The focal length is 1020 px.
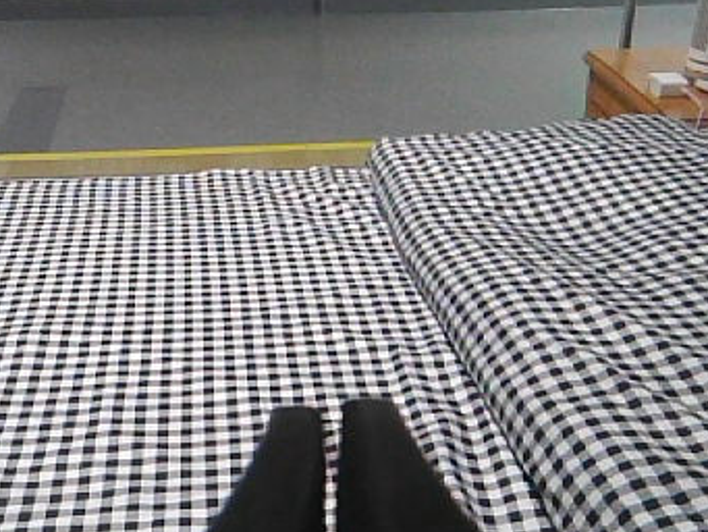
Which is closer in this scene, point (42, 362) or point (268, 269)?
point (42, 362)

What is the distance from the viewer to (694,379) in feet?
2.766

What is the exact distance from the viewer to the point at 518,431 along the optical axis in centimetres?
85.3

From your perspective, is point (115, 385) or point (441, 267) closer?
point (115, 385)

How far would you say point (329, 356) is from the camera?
3.217 feet

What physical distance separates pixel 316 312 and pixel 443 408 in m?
0.201

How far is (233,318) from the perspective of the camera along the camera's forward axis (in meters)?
1.045

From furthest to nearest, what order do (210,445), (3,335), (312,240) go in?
(312,240), (3,335), (210,445)

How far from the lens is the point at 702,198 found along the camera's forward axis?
1.189 meters

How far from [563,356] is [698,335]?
12.4 centimetres

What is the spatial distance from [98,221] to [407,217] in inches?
15.26

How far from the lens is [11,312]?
1057 mm

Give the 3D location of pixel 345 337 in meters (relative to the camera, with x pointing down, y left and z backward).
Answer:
(0.071, 0.008, -1.015)

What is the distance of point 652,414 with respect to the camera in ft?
2.609

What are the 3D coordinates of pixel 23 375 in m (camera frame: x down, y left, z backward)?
(0.100, 0.303, -0.945)

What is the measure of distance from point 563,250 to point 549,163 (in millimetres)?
267

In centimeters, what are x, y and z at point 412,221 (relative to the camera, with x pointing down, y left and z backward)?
(-5.4, -7.0, -122.7)

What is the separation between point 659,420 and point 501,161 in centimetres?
62.1

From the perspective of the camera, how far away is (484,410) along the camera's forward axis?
92.4 cm

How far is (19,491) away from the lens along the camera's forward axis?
794 millimetres

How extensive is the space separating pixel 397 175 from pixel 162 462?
62.3 centimetres

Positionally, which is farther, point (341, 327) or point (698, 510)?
point (341, 327)

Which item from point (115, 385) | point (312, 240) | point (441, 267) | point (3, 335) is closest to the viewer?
point (115, 385)
